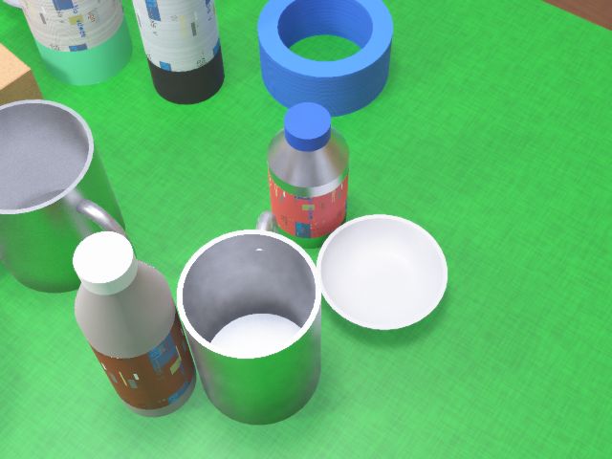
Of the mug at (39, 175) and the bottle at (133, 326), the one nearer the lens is the bottle.
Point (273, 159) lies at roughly 55.5cm from the camera.
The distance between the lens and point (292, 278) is 52.4cm.
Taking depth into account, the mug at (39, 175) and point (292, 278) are 22.3cm apart.
